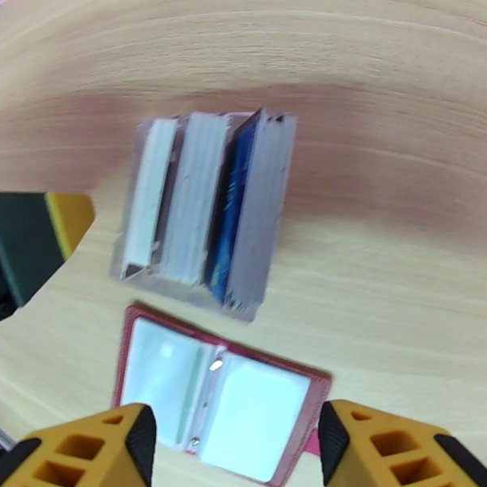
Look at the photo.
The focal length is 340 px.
<question>What distance along the pointing axis separates the jaws from the card holder near <236, 406>? Tell me briefly.</question>
<answer>About 9 cm along the axis.</answer>
